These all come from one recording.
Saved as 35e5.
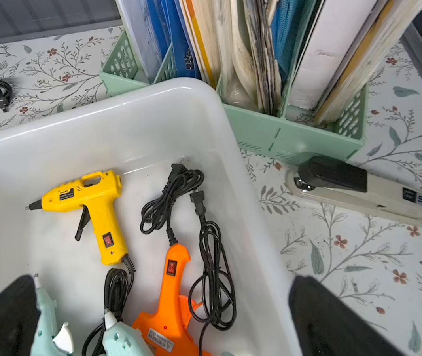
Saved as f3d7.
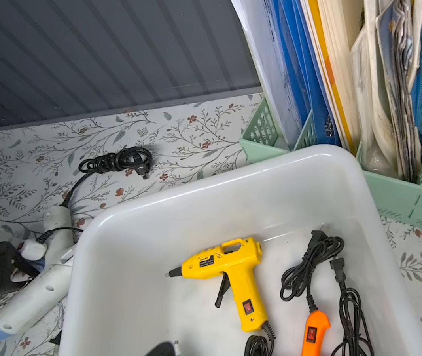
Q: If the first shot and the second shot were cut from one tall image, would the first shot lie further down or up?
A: down
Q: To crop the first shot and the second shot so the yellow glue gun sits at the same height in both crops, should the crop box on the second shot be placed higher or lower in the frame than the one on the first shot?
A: lower
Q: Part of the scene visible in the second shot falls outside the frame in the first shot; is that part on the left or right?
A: left
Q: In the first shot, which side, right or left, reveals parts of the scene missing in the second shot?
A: right
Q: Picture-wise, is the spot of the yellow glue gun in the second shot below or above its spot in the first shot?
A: below
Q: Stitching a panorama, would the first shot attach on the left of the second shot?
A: no
